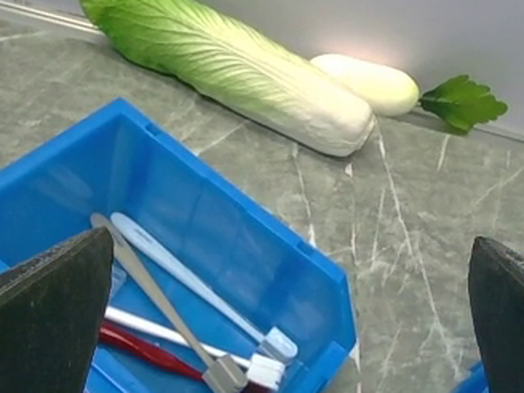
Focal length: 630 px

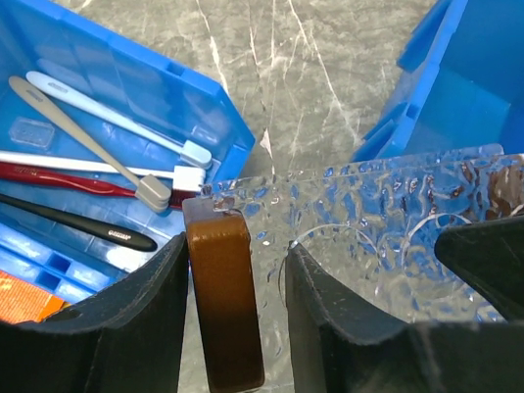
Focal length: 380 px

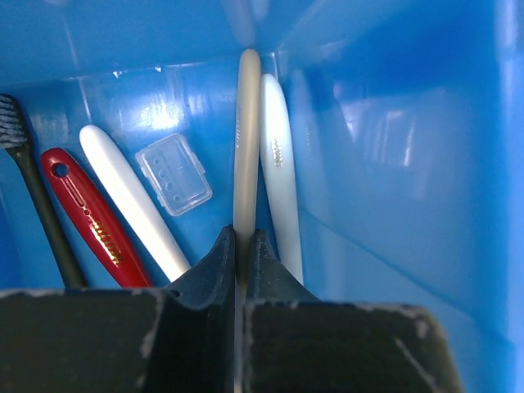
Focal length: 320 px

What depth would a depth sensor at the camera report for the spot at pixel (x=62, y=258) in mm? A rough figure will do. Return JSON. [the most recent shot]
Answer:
{"estimate_mm": 135}
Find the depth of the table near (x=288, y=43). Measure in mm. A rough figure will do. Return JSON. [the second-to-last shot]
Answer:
{"estimate_mm": 408}
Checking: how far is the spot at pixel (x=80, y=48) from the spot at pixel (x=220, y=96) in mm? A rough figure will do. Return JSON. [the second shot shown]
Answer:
{"estimate_mm": 111}
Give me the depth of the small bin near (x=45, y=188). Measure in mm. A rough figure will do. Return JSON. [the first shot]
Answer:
{"estimate_mm": 429}
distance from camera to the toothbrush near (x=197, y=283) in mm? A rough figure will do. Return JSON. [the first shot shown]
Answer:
{"estimate_mm": 497}
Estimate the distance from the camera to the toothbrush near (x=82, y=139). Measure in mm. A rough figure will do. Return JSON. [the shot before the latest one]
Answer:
{"estimate_mm": 329}
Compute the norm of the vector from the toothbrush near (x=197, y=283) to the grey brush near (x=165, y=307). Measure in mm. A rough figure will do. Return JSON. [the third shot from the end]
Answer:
{"estimate_mm": 35}
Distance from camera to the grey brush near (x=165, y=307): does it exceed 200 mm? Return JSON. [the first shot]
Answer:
{"estimate": true}
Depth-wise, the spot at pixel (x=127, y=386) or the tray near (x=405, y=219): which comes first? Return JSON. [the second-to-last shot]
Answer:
{"estimate": "spot at pixel (x=127, y=386)"}
